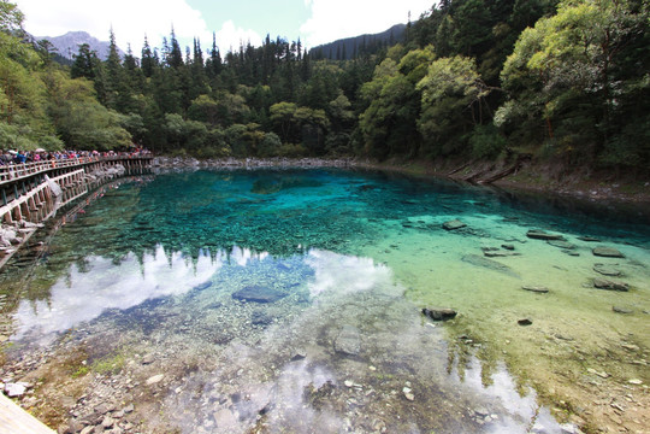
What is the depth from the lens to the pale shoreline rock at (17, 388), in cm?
431.2
